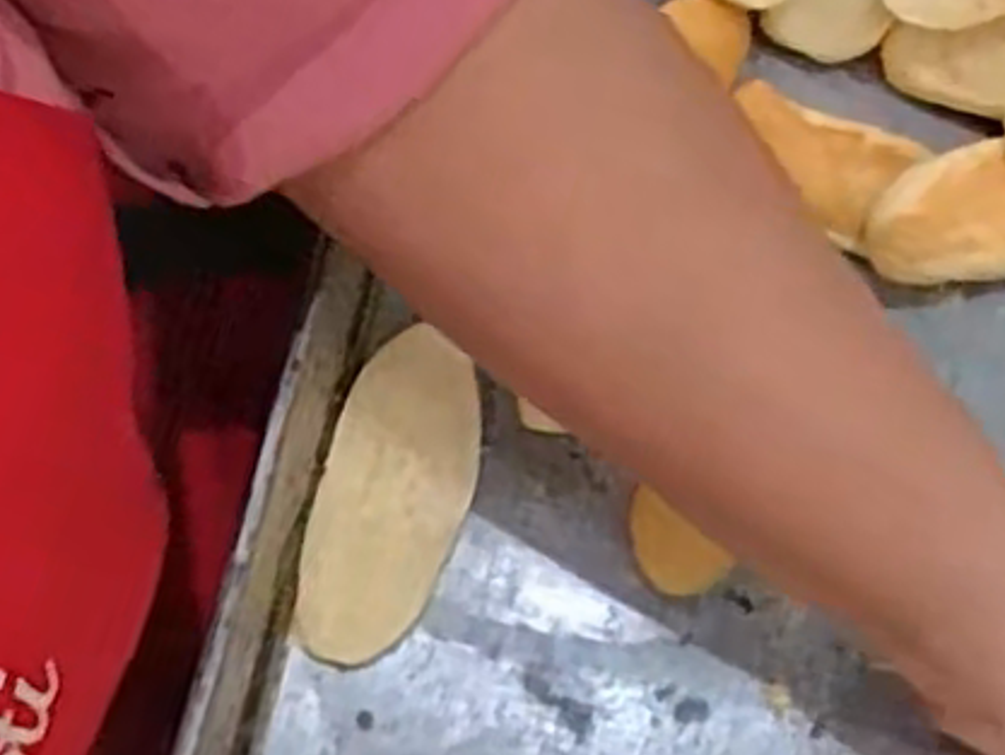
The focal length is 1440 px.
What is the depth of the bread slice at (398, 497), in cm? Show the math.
Edge pixels: (439, 335), (329, 667)
Real size ~ 9.6 cm
Size in pixels = sqrt((439 - 329)**2 + (667 - 335)**2) = 350 px
Distance = focal length * real size / size in pixels = 1440 * 9.6 / 350 = 39.5 cm
